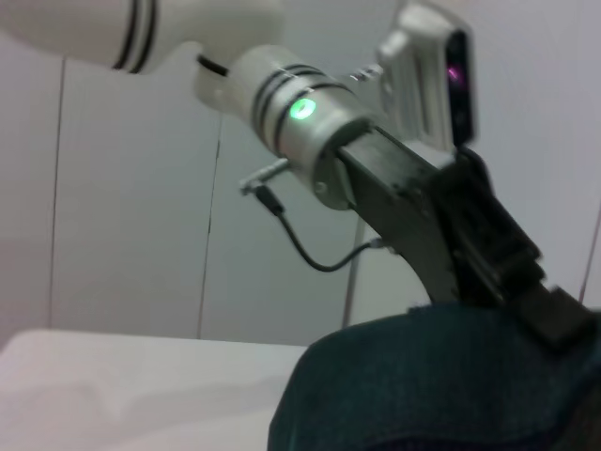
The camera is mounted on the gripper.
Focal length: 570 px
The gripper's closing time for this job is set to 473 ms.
Q: Of point (485, 262) and point (192, 183), which one is farther from the camera? Tell me briefly.
A: That would be point (192, 183).
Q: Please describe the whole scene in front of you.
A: A white robot arm with dark bands and a glowing green light reaches in from the upper left, with a black gripper at its end touching or close to a dark teal piece of fabric. A white surface is at the lower left, and pale panels with vertical seams fill the background.
Q: Could you check if point (54, 143) is closer to the camera than 300cm? (Y/N)
A: Y
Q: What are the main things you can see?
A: Robot arm, gripper, camera, cable, dark fabric, white table, pale wall panels
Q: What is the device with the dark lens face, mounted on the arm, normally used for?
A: It looks like a camera, which is normally used to capture images of what the arm is working on.
Q: Which is nearest the camera out of point (436, 272) and point (117, 260)? Tell me briefly.
A: It's point (436, 272).
Q: Compute the depth difference, point (323, 152) minus the fabric at pixel (442, 385). I need it in centimeters. Tell me briefly.
A: Around 12.2cm deeper.
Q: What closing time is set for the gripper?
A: 473 ms
